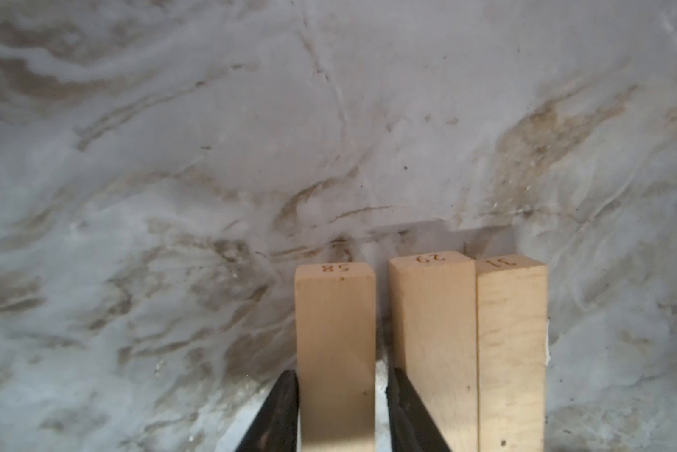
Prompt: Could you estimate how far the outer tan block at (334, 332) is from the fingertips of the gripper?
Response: About 2.2 cm straight-line.

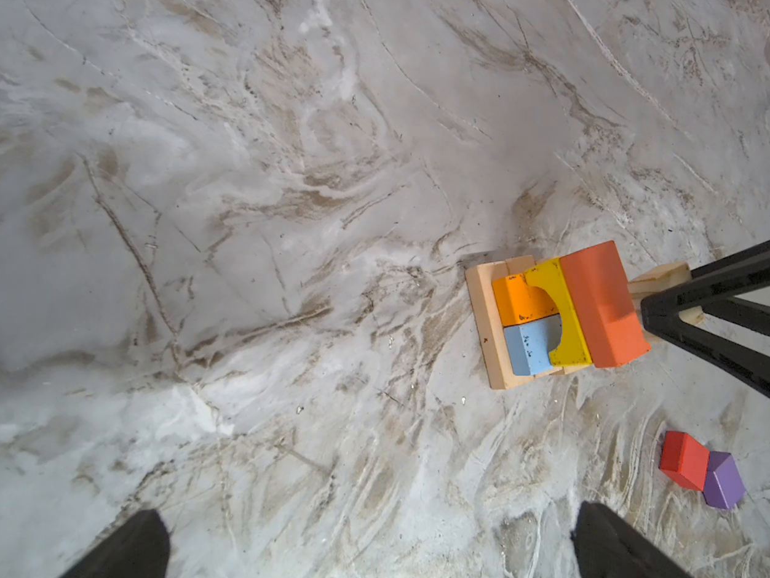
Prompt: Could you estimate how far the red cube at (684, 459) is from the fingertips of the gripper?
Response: About 32.0 cm straight-line.

